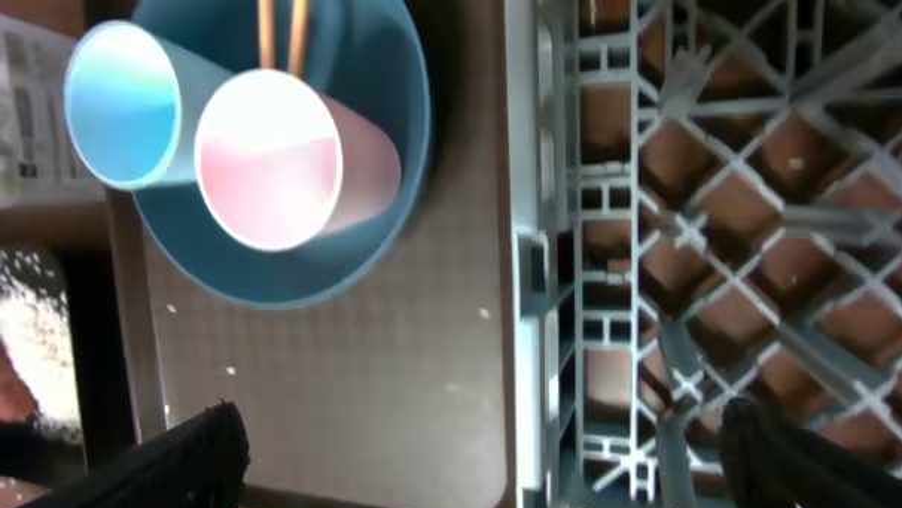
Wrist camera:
How much distance separates the camera from the pale pink cup near (295,158)?
[A] 0.258m [B] 0.481m
[A]
Check the distance from my fingertips to the light blue cup near (140,84).
[A] 0.271m [B] 0.530m [C] 0.138m [D] 0.071m
[A]
Shift needed to aim at the pale pink cup near (295,158), excluding any forward motion?
[A] left 0.096m, up 0.016m [B] right 0.096m, up 0.016m
[A]
